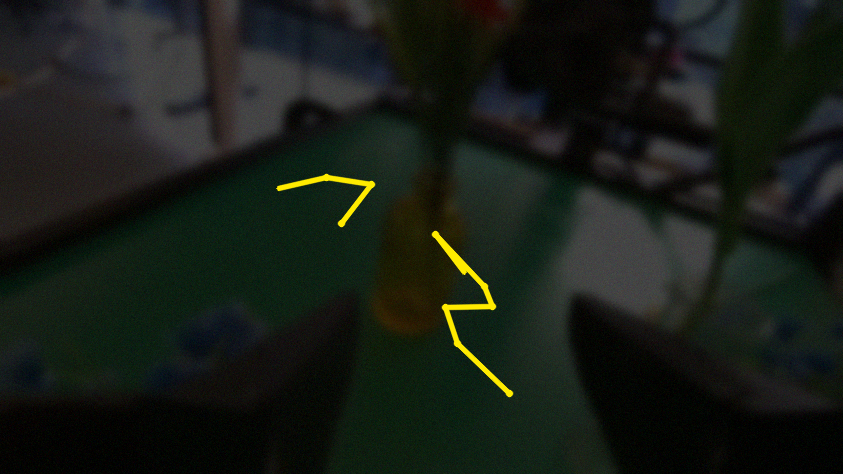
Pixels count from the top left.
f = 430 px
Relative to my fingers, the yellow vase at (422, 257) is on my left.
